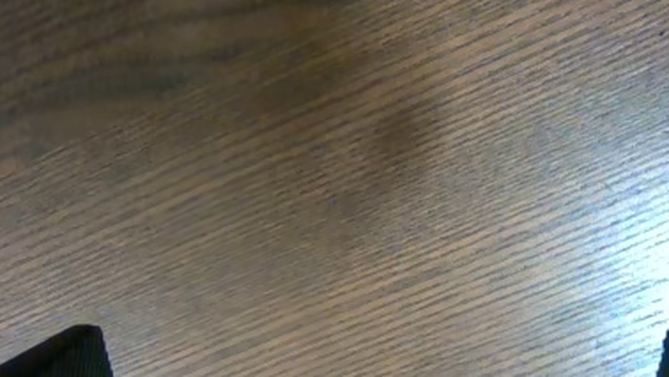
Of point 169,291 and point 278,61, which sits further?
point 169,291

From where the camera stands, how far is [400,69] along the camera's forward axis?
0.142 m

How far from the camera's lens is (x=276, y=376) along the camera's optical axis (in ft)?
0.554

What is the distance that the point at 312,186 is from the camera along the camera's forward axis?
0.153 m

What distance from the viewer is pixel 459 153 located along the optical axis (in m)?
0.146

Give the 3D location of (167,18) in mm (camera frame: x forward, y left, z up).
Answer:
(146, 42, 43)

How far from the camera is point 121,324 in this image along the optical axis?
17.0 centimetres

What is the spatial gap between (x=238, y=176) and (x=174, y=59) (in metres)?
0.034

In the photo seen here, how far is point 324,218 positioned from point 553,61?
71mm

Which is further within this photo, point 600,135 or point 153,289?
point 153,289

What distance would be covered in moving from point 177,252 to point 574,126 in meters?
0.111

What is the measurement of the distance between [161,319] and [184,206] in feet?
0.113

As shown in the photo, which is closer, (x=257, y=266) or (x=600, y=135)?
(x=600, y=135)

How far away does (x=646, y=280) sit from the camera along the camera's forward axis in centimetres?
15.0

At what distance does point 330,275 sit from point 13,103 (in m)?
0.096

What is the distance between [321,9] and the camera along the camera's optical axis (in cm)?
14.1

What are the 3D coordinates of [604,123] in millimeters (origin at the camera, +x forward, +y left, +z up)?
(140, -69, 17)

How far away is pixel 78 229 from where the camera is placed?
164 millimetres

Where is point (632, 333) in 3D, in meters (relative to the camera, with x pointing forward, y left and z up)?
(0.154, -0.082, -0.040)

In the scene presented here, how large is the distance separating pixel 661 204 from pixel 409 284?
0.227 ft

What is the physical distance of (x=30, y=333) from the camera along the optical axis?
0.174 m
